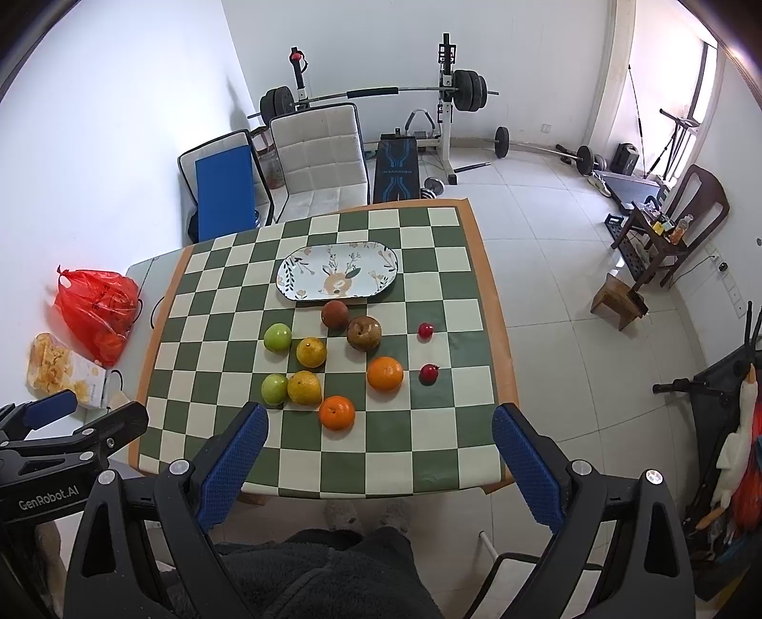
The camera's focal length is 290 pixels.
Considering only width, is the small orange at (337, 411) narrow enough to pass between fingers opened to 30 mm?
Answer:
no
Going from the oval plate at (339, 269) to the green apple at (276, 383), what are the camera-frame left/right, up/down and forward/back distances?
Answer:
left 98 mm / down 235 mm / back 156 mm
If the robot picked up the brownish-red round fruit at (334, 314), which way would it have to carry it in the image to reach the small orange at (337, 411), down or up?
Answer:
down
